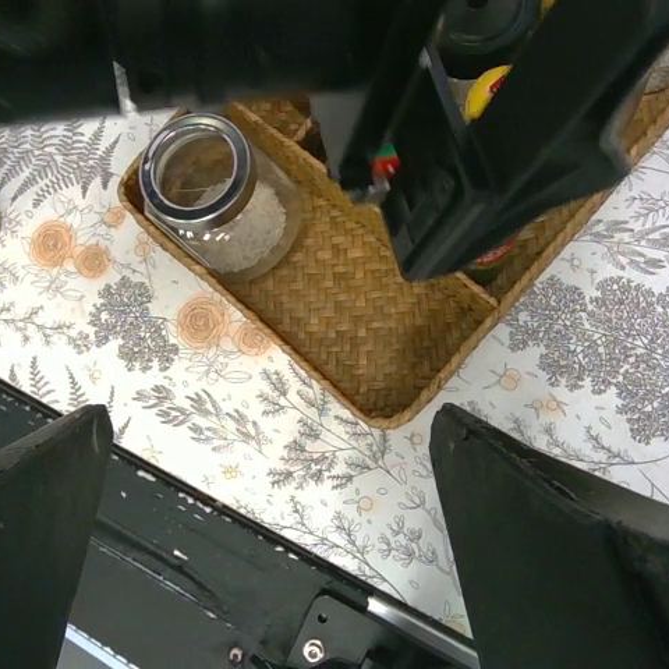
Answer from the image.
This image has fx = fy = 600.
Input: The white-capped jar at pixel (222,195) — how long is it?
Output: I'd put the white-capped jar at pixel (222,195) at 0.112 m.
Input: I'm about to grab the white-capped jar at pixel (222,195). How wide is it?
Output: roughly 0.073 m
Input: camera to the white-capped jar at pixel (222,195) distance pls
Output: Around 0.342 m.
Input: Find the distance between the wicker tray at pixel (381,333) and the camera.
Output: Roughly 0.417 m from the viewpoint.
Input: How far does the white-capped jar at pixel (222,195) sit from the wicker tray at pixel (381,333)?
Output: Straight line: 0.149 m.
